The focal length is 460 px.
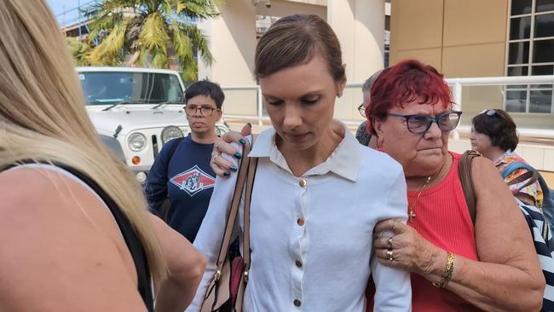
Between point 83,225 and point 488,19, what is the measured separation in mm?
13593

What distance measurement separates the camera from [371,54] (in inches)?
459

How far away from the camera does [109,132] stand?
589cm

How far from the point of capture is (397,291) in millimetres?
1435

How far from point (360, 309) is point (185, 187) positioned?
74.2 inches

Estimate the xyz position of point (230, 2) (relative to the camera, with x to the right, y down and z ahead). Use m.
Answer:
(-1.65, -5.45, 16.28)

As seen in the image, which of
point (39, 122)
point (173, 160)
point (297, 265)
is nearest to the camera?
point (39, 122)

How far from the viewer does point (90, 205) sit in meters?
0.76

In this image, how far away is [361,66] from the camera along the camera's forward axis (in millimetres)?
11641

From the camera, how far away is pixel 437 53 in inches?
528

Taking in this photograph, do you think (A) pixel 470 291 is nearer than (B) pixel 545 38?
Yes

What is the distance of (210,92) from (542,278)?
2850 mm

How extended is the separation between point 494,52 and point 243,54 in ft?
27.4

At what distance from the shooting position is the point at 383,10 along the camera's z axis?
1191 cm

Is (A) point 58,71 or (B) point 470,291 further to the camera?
(B) point 470,291

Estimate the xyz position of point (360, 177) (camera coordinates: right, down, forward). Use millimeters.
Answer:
(264, 68, 1435)

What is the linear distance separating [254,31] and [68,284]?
1681 centimetres

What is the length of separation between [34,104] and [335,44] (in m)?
0.90

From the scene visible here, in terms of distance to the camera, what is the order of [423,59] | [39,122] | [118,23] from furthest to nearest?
[118,23] > [423,59] > [39,122]

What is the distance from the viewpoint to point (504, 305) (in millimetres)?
1569

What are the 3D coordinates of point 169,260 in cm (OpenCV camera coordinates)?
(-27, 27, 116)

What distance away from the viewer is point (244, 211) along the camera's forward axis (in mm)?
1548

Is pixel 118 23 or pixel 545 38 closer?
pixel 545 38
